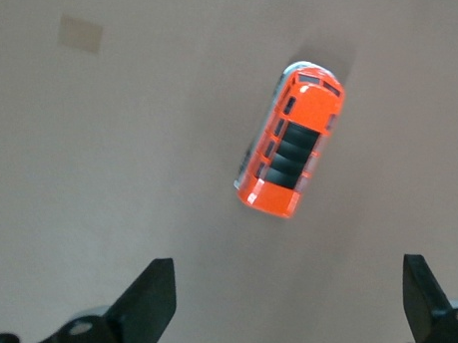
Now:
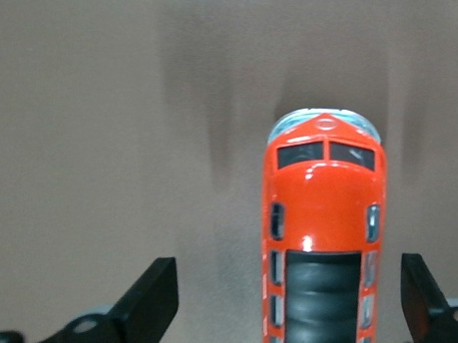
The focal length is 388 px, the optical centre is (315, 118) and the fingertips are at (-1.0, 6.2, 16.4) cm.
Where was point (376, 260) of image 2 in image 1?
[324, 140]
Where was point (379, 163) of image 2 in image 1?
[341, 97]
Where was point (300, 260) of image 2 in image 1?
[293, 127]
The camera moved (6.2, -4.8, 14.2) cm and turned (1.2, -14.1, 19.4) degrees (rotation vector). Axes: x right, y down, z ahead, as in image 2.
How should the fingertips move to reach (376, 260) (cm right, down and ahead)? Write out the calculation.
In image 1: (324, 140)
Lens distortion: small
Corrected for the turn = (324, 140) rotated by (-1.2, 14.1, -19.4) degrees = (429, 128)
Parallax in y = 128 − 260 = -132 px
Pixels from centre = 128 − 118 = 10 px
Depth = (focal length × move down − pixels from centre × move ahead) ÷ parallax = (388 × (-4.8) − 10 × 14.2) ÷ (-132) = (-1862.4 − 142) ÷ (-132) = -2004.4 ÷ (-132) = 15.2 cm
Right of the camera = (x − centre x) × depth ÷ focal length = (376 − 315) × 15.2 ÷ 388 = 2.4 cm
Down from the camera = (y − centre y) × depth ÷ focal length = (260 − 118) × 15.2 ÷ 388 = 5.6 cm
Offset = (right, down, depth) − fingertips = (2.4, 5.6, 15.2) − (-1.0, 6.2, 16.4) = (3.4, -0.6, -1.2) cm
Between the fingers? maybe
